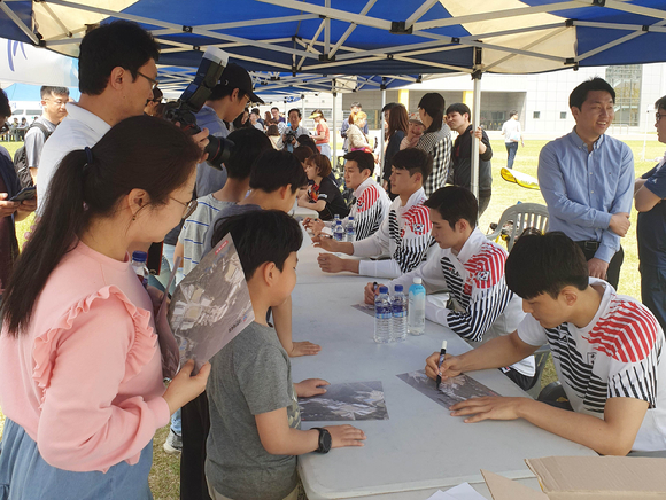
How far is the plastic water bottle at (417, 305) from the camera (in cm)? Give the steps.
Endpoints: (417, 276), (416, 335)
Real size ≈ 23.7 cm
Apparent size = √((417 - 416)² + (335 - 276)²) = 59 px
Focal length ≈ 520 px
Depth = focal length × real size / apparent size = 520 × 23.7 / 59 = 208.9 cm
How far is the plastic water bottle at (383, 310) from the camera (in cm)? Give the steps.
Endpoints: (383, 285), (383, 343)
Real size ≈ 21.9 cm
Apparent size = 343 - 285 = 58 px
Depth = focal length × real size / apparent size = 520 × 21.9 / 58 = 196.3 cm
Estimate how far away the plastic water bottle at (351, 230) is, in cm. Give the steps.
Endpoints: (349, 216), (351, 242)
Real size ≈ 22.0 cm
Apparent size = √((351 - 349)² + (242 - 216)²) = 26 px
Depth = focal length × real size / apparent size = 520 × 22.0 / 26 = 440.0 cm
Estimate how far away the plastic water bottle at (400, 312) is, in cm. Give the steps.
Endpoints: (399, 284), (399, 340)
Real size ≈ 21.5 cm
Apparent size = 340 - 284 = 56 px
Depth = focal length × real size / apparent size = 520 × 21.5 / 56 = 199.6 cm
